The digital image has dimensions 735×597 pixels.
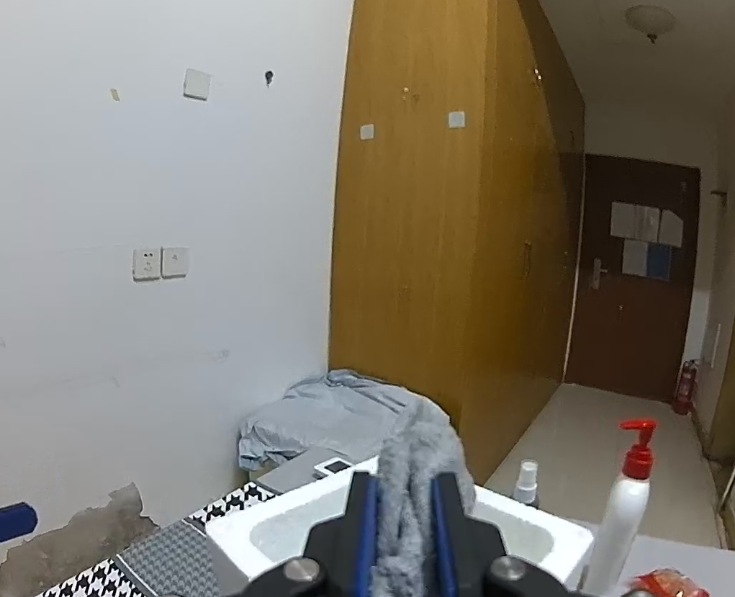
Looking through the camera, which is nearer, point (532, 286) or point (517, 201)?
point (517, 201)

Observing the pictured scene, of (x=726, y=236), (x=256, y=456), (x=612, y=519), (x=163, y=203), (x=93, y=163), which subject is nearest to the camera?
(x=612, y=519)

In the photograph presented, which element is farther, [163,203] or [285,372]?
[285,372]

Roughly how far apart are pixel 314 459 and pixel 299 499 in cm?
40.3

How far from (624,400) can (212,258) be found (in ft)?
11.034

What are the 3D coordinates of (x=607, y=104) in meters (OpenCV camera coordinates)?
(2.052, -1.825, 3.237)

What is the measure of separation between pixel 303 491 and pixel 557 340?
125.79 inches

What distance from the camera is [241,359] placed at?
1.404m

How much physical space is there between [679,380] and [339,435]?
3.147 meters

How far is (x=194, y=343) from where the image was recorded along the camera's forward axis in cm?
124.0

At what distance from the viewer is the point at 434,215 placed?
1.492 meters

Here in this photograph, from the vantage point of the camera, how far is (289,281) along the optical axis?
156.9 cm

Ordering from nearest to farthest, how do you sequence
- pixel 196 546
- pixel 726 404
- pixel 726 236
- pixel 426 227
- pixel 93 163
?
pixel 196 546
pixel 93 163
pixel 426 227
pixel 726 404
pixel 726 236

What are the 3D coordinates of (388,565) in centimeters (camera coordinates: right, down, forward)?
(0.4, 6.0, 8.6)

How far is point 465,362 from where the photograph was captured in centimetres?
147.4

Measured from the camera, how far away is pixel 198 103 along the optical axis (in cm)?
114.8

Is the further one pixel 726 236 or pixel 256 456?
pixel 726 236

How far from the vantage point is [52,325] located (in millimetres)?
868

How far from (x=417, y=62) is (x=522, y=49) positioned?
1.961 feet

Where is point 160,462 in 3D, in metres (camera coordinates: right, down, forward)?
(-0.626, 0.460, 1.144)

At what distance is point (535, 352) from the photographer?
247.3 cm

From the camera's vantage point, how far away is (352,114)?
1.656 m

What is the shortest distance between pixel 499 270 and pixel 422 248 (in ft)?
1.164
